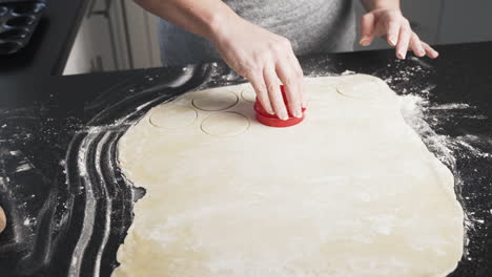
- Distance of the circular cut in dough near column 225, row 124 from the lens? Round it. Reply in plain English.
- That's 1.2 m.
- Of the surface at column 225, row 72 and the surface at column 301, row 194, which is a longer way from the camera? Reply in plain English.
- The surface at column 225, row 72 is farther.
- Range to the surface at column 257, row 114? Round it. Reply in plain English.
- The camera is 1.2 m from the surface at column 257, row 114.
- How far away from the viewer does the surface at column 103, row 113 sit? Round it. Reply in plain English.
- Its depth is about 1.2 m.
- Between the surface at column 103, row 113 and the circular cut in dough near column 225, row 124, what's the distance? Round it. Reply in plain English.
- Approximately 0.2 m.
